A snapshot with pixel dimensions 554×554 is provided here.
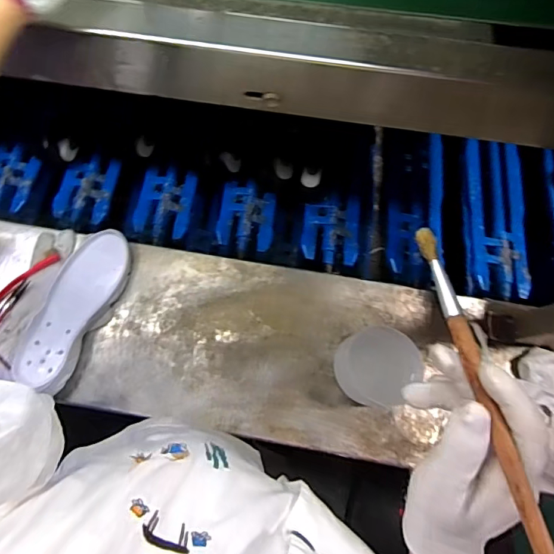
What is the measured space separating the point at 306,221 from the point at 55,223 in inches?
16.84

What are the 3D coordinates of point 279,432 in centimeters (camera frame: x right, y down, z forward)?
(-0.1, 19.9, 63.1)

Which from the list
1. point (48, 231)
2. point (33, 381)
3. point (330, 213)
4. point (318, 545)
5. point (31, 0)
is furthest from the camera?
point (330, 213)

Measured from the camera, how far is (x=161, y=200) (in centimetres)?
72.7

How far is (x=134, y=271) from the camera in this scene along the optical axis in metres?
0.664

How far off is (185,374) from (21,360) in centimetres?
21.8

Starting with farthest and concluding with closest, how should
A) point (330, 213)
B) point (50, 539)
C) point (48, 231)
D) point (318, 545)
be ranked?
point (330, 213) → point (48, 231) → point (318, 545) → point (50, 539)

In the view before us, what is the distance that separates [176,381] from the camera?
0.628m

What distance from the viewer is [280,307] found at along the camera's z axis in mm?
674

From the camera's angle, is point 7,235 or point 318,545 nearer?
point 318,545

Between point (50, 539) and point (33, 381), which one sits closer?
point (50, 539)

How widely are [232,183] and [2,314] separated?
16.27 inches

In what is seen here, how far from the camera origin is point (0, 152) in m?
0.731

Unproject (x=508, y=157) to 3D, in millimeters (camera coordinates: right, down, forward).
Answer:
(433, -232, 862)

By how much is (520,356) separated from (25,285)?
28.51 inches

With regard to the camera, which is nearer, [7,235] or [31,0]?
[31,0]

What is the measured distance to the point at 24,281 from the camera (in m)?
0.634

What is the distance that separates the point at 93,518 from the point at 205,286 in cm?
44.2

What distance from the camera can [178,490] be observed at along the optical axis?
290 mm

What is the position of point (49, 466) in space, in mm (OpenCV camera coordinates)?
(-135, 109, 267)

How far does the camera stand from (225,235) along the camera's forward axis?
2.365 ft

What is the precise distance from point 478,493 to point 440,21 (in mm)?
347

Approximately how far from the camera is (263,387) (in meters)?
0.643
